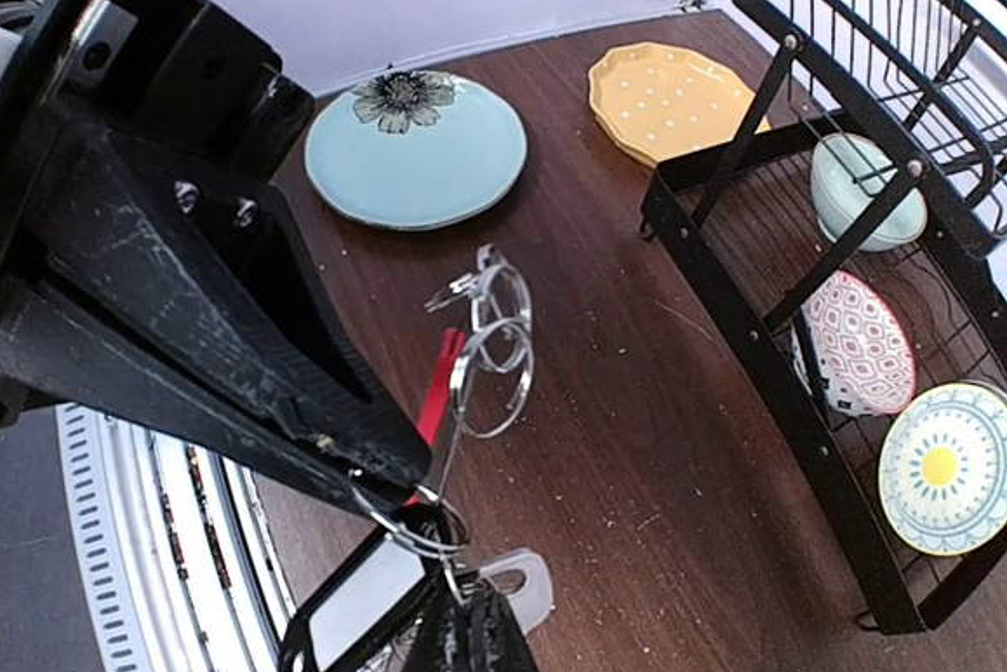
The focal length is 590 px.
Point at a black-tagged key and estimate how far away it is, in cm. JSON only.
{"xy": [380, 587], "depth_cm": 9.1}
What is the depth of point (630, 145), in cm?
52.2
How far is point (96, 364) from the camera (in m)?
0.082
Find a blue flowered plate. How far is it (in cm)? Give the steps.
Location: (414, 148)
Endpoints: (306, 150), (526, 150)
Size in pixels = 526 − 306 = 220 px
Real size ≈ 19.7 cm
Depth = focal length × real size ÷ size in pixels = 590 × 19.7 ÷ 220 = 52.8 cm
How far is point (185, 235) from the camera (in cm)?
8.4
